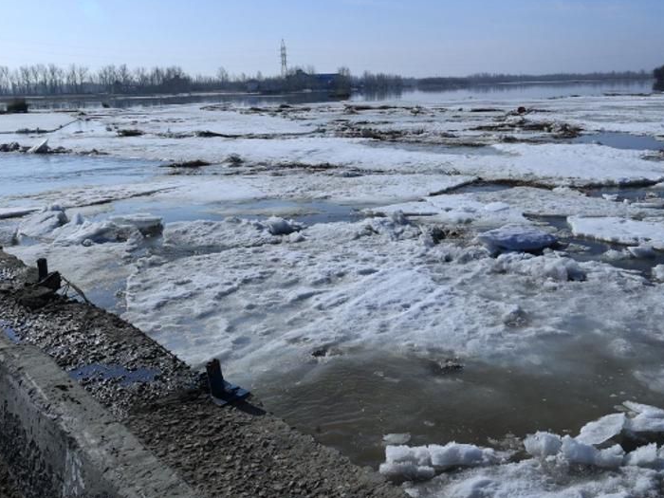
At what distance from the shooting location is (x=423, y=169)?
16.0 metres

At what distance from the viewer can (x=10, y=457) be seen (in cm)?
310

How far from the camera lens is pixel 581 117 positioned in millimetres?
33334

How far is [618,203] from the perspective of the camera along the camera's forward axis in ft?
35.0

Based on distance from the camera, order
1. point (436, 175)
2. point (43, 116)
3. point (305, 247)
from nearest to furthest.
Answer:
1. point (305, 247)
2. point (436, 175)
3. point (43, 116)

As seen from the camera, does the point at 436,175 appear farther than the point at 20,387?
Yes

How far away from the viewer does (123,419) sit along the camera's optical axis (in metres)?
3.22

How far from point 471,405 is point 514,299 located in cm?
217

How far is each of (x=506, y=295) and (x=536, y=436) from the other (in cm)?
272

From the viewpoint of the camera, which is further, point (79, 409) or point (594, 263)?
point (594, 263)

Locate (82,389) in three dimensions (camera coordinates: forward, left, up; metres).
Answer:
(2.96, 1.08, -0.61)

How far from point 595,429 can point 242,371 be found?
2404 millimetres

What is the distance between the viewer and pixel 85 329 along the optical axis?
443 cm

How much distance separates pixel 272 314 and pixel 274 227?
3.46 m

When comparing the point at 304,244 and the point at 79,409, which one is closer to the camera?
the point at 79,409

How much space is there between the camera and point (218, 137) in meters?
28.0

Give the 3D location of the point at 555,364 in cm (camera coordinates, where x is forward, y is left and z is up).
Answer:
(463, -161, -83)

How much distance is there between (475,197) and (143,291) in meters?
6.88

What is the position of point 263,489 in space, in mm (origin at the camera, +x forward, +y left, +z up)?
(2640, 268, -951)

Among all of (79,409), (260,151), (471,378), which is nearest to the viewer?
(79,409)

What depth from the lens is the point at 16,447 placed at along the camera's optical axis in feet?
9.94

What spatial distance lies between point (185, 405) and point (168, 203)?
9483 millimetres

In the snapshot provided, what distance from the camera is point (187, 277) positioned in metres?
7.10
